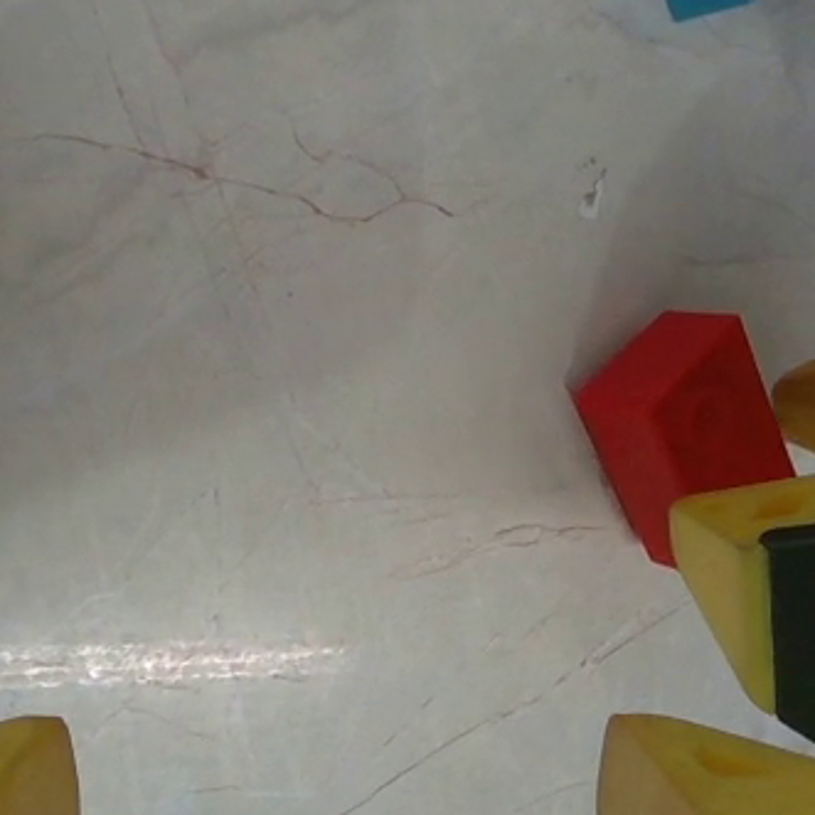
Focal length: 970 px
If the goal is clearance from the red lego at [678, 417], is the correct sideways move for the gripper right or left? -> Left.
If the gripper moves 7.5 cm straight forward, do its fingertips overshoot the position level with the red lego at [678, 417]? Yes or no? -> No.
